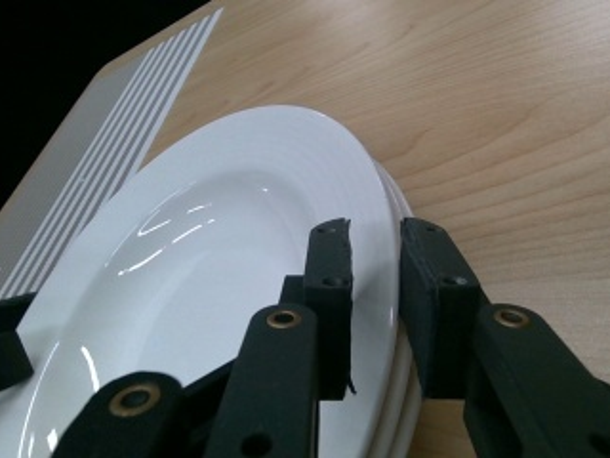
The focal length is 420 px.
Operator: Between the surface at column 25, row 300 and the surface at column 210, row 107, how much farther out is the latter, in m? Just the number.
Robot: 0.134
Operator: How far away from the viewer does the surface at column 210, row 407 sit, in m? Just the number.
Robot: 0.066
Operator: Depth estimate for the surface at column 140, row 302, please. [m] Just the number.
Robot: 0.220
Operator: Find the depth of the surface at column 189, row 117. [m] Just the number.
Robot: 0.385
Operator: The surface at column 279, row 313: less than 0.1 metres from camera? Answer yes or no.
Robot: Yes
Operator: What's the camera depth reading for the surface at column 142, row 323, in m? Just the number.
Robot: 0.216
